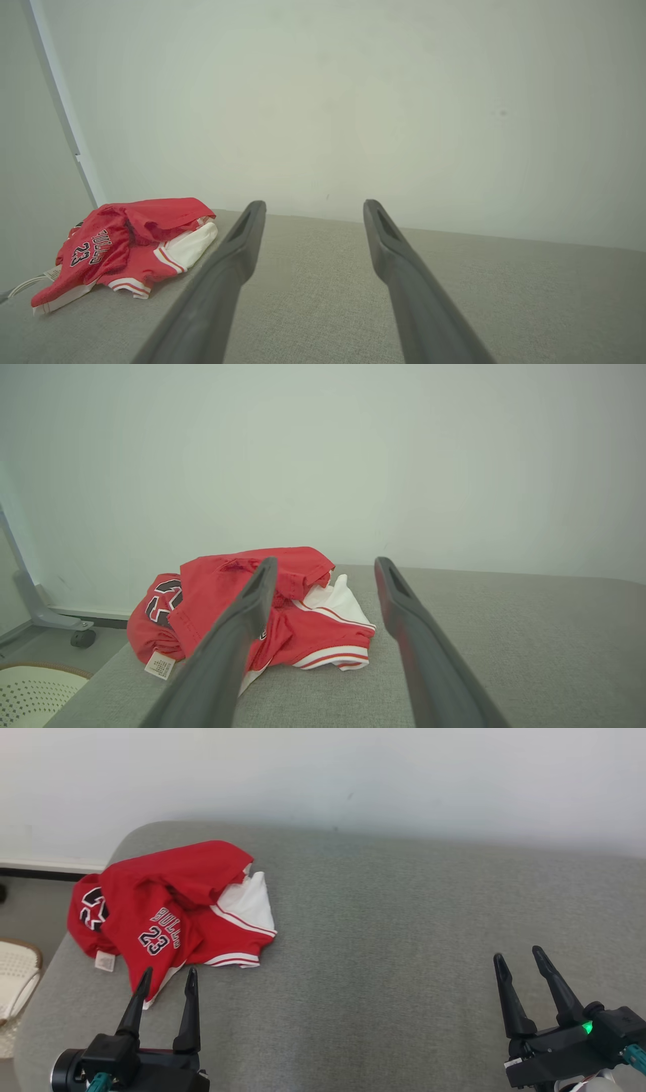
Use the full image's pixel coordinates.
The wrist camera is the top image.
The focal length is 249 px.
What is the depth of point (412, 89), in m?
0.494
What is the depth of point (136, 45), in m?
0.705
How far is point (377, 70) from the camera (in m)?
0.508
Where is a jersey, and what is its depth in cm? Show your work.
Pixel: (126, 238)
Endpoints: (55, 262), (215, 238)
Size in the image = √((215 − 55)² + (262 − 238)²) = 162 px
Real size ≈ 26.5 cm
Depth = focal length × real size / size in the image = 249 × 26.5 / 162 = 40.7 cm
